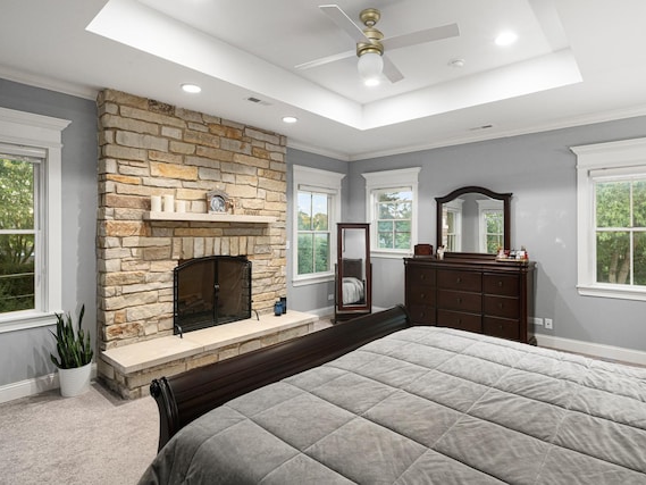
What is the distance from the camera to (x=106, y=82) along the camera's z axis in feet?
10.8

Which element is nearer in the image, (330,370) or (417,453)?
(417,453)

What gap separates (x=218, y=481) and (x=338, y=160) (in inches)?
213

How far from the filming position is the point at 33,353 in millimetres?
3243

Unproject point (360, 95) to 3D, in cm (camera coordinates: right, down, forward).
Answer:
(43, -166, 434)

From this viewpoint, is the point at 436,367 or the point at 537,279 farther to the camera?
the point at 537,279

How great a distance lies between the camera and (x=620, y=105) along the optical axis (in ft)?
11.9

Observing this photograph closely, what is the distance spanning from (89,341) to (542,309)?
4.64 metres

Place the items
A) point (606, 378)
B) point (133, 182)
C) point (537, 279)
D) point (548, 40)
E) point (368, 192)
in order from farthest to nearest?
point (368, 192), point (537, 279), point (133, 182), point (548, 40), point (606, 378)

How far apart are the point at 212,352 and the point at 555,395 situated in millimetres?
2955

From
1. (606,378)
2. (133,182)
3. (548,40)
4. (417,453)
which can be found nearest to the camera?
(417,453)

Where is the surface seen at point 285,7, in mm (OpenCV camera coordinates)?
(-255, -1620, 2655)

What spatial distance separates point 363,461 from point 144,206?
3283 mm

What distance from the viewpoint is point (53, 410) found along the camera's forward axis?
2946 mm

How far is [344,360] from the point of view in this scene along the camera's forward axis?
2022mm

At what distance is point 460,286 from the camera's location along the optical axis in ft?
14.6

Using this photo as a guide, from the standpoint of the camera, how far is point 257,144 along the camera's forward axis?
4.68 m

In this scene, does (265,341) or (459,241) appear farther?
(459,241)

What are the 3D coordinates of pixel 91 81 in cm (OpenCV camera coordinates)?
(-192, -134, 327)

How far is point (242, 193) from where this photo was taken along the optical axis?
4542mm

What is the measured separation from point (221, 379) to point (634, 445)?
154 cm

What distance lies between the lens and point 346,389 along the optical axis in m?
1.63

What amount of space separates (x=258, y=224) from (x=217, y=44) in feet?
6.88
